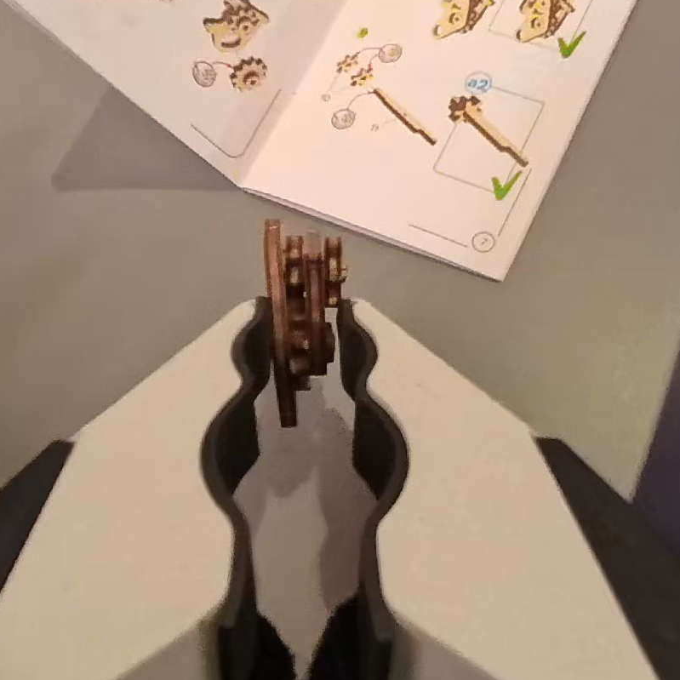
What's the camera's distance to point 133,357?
~0.212 meters

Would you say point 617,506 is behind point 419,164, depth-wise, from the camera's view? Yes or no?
No

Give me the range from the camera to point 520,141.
~0.212 meters

